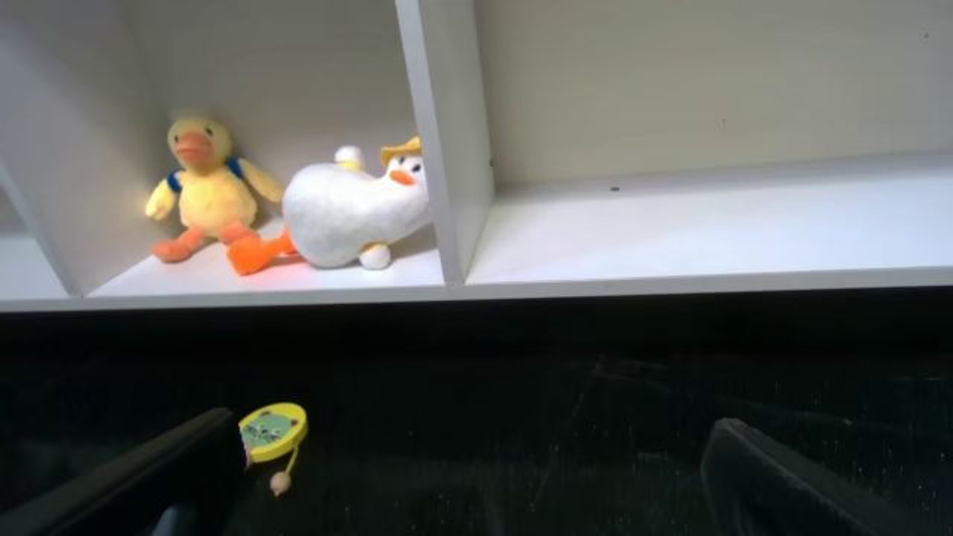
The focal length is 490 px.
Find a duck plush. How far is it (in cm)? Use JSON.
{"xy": [355, 210], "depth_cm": 34.8}
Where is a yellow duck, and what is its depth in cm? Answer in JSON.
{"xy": [216, 203], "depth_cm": 42.1}
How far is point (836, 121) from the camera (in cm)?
41.9
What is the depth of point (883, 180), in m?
0.382
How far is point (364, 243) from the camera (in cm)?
35.9
